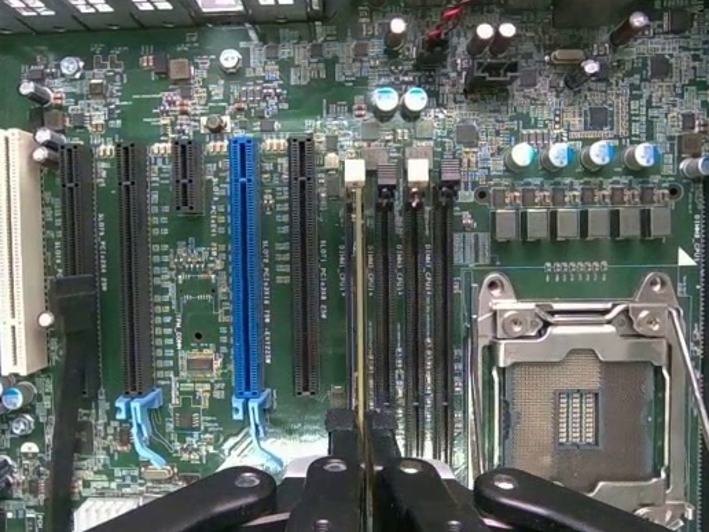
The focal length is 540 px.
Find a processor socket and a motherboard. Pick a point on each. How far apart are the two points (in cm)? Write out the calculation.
Processor socket: pixel (577, 400), depth ~ 19.0 cm
Motherboard: pixel (198, 118), depth ~ 19.6 cm
Offset across the image ~ 16.9 cm
Depth offset = 19.6 - 19.0 = 0.6 cm
Distance = sqrt(offset across the image**2 + depth offset**2) = sqrt(16.9**2 + 0.6**2) = 16.9 cm
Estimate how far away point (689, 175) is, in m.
0.185
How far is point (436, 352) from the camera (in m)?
0.193
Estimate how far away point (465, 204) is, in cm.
19.2
